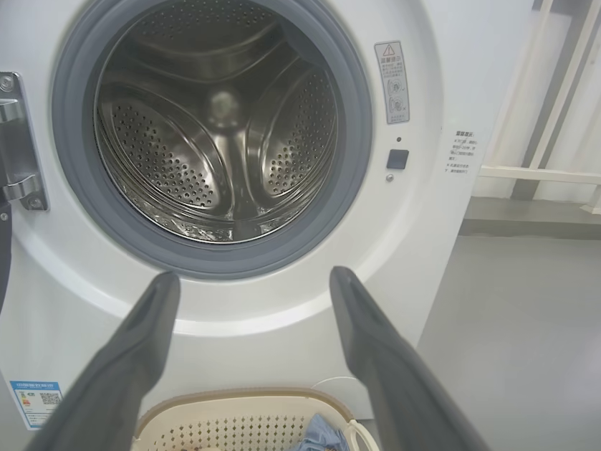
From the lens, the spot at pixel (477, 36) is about 36.3 cm away.
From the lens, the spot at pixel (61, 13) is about 30.0 cm away.
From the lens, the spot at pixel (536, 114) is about 144.6 cm away.
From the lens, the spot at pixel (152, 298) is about 8.9 cm away.
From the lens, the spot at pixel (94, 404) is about 6.1 cm away.
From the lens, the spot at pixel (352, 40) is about 36.3 cm away.
